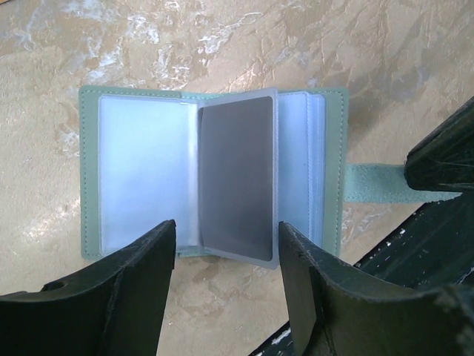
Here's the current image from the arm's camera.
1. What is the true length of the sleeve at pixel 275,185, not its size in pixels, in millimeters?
Roughly 89 mm.
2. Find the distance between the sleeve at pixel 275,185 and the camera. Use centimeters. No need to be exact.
14 cm or so.
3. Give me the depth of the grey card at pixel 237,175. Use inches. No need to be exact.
Roughly 6 in.
